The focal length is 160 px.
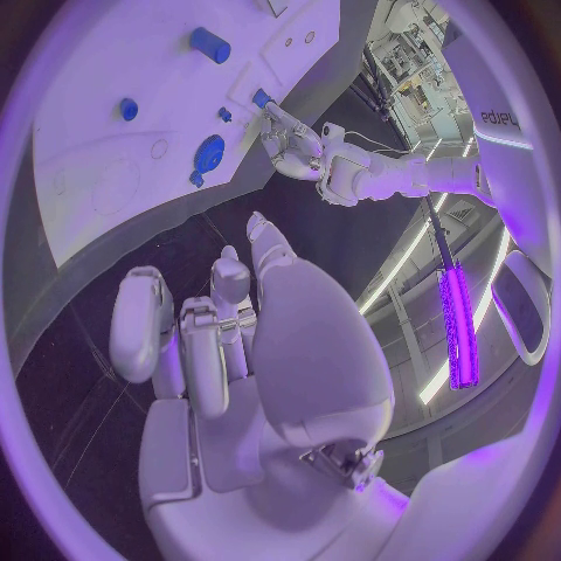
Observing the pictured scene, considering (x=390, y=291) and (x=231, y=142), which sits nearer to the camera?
(x=231, y=142)

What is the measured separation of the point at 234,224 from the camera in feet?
3.506

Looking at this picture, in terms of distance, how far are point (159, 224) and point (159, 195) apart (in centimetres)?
7.3

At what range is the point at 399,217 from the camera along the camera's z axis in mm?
841

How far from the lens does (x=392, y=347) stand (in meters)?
2.076

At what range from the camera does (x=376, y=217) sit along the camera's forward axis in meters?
0.877

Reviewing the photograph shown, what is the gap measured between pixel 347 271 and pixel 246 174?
0.877 metres

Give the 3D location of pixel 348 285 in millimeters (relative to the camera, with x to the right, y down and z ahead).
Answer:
(543, 35, 1085)

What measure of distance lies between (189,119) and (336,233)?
0.974m

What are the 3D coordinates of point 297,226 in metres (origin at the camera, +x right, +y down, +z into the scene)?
(0.146, -0.279, 0.993)

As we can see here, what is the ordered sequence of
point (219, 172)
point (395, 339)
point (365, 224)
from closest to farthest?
point (219, 172) < point (365, 224) < point (395, 339)

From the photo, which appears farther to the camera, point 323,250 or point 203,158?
point 323,250

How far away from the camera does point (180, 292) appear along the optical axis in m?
0.725

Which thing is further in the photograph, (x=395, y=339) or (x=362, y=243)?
(x=395, y=339)

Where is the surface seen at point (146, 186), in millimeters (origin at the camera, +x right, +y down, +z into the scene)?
(-176, -103, 159)

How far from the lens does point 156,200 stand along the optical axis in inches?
7.75

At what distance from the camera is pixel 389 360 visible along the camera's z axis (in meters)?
2.037

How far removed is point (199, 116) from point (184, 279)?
0.754 m

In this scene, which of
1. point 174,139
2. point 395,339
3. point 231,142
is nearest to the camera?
point 174,139

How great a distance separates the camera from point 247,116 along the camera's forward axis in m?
0.227

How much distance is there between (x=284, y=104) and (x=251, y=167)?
20.8 cm

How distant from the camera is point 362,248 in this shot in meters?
0.970

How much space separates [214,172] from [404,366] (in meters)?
2.885
